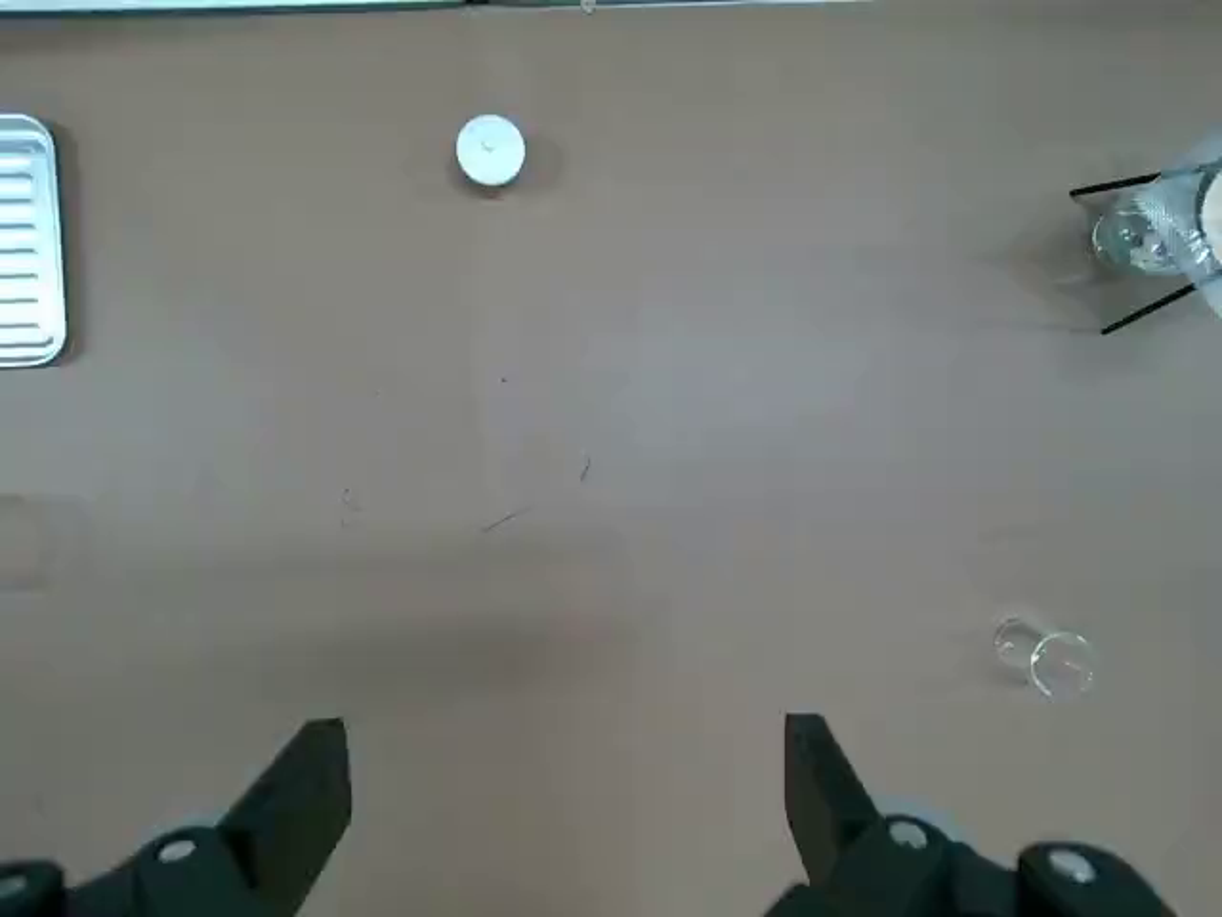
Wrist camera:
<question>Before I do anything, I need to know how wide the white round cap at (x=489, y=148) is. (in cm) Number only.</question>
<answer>5.1</answer>
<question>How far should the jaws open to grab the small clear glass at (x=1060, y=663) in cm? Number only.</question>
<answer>5.1</answer>
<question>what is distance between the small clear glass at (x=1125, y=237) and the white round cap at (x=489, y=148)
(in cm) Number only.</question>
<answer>51.4</answer>
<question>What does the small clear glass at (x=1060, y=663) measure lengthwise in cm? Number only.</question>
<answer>9.4</answer>
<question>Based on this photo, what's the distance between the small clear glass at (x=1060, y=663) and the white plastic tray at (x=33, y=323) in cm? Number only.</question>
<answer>89.2</answer>
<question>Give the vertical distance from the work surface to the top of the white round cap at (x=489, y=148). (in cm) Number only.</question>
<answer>4.4</answer>
